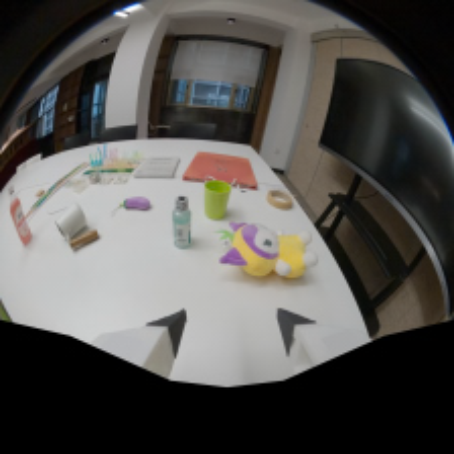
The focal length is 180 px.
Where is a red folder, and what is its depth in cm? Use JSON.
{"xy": [219, 169], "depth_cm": 75.6}
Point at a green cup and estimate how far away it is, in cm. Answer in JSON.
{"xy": [217, 199], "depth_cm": 44.8}
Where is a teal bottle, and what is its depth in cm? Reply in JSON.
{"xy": [181, 223], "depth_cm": 35.1}
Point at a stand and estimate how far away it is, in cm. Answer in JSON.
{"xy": [369, 236], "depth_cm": 78.8}
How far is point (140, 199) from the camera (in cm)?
46.9
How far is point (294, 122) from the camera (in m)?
2.356
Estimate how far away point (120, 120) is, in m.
2.063
